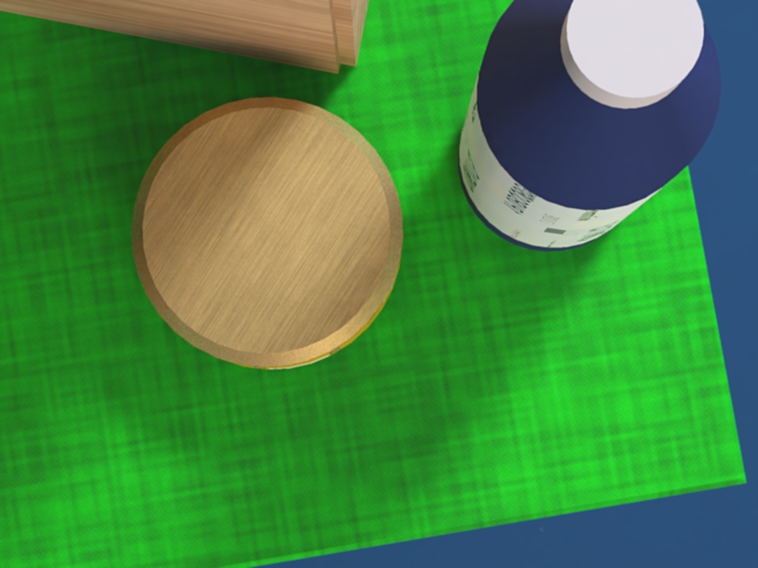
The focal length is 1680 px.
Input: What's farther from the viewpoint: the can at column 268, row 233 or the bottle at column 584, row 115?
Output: the can
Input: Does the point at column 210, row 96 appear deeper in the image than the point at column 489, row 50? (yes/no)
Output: yes
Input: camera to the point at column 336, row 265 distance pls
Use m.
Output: approximately 0.521m
